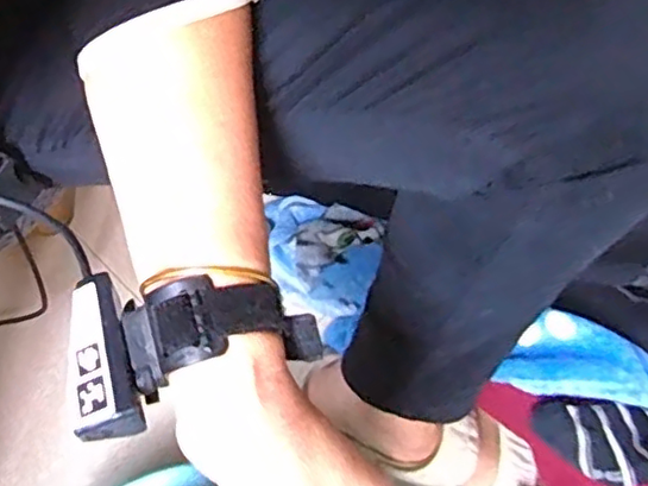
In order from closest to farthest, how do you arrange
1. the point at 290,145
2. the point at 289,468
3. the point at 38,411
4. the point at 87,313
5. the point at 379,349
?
the point at 289,468, the point at 87,313, the point at 290,145, the point at 379,349, the point at 38,411

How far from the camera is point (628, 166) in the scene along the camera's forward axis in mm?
310

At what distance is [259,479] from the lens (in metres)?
0.287

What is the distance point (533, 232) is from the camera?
34.4cm

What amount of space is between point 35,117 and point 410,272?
0.238m

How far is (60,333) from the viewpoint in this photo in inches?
25.70

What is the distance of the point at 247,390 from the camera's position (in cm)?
28.1

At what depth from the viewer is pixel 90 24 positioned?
1.043 feet

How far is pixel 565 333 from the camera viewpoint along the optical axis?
593 mm

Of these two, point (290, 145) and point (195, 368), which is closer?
point (195, 368)

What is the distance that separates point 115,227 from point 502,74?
1.628 ft

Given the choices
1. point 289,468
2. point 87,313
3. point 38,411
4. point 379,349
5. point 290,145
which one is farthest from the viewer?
point 38,411

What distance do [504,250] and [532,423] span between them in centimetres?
27.6

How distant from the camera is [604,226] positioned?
1.155 feet

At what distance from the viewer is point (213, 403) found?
0.294 metres

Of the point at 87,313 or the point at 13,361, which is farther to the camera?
the point at 13,361

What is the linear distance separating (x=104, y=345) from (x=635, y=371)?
0.428 m

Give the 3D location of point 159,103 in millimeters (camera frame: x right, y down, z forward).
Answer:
(-74, -63, 307)

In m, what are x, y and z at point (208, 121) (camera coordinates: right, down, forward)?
(-0.050, -0.053, 0.298)

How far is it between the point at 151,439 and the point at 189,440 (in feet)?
1.199

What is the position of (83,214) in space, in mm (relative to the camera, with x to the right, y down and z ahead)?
(-249, -29, 701)

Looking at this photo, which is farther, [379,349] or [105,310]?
[379,349]

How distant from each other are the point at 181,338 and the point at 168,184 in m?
0.069
